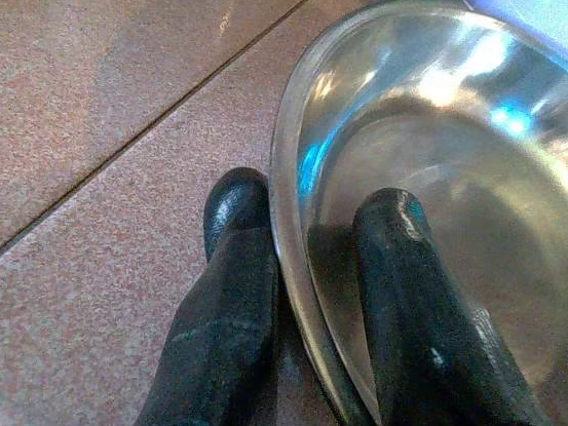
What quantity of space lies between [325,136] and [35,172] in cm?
7.9

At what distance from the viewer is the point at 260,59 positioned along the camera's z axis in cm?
14.8

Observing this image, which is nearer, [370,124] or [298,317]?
[298,317]

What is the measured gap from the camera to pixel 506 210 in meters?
0.153

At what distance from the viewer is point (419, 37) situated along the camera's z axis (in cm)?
13.7

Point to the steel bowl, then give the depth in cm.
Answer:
(471, 159), 15.6 cm

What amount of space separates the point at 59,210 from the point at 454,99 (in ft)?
0.454

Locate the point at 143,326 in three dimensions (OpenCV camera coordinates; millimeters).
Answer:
(-31, 25, 92)

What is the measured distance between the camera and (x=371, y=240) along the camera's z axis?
80 millimetres

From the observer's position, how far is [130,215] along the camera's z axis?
10.3 cm

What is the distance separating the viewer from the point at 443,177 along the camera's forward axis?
14.8 cm

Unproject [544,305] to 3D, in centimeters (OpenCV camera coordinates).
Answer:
(8.7, 3.1, 13.7)

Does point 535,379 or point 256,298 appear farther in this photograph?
point 535,379

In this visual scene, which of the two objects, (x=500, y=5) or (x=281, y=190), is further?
(x=500, y=5)

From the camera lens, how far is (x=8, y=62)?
108 millimetres

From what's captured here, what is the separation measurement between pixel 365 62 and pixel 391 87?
0.018 metres

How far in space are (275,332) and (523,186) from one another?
0.138m

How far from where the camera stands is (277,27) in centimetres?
16.3
